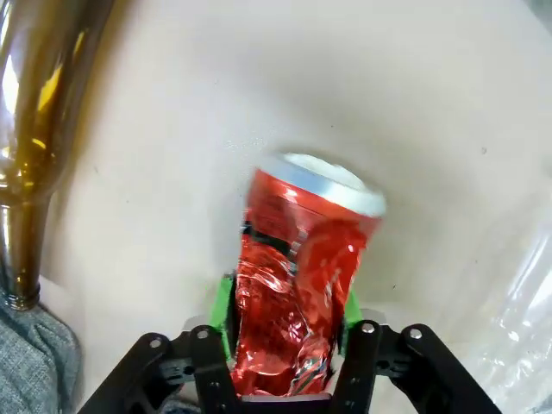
**How far would I have to move to get from point x=156, y=180 to the crushed red can seen at x=297, y=294 in a straight line?**
Approximately 8.4cm.

**What's the depth to point x=327, y=361?**
About 12.4cm from the camera.

**For this image, is the crushed red can seen at x=297, y=294 less than 8cm away from the camera? Reply YES or NO.**
NO

**does point x=179, y=305 sit further than 10cm away from the lens
Reply YES or NO.**
YES

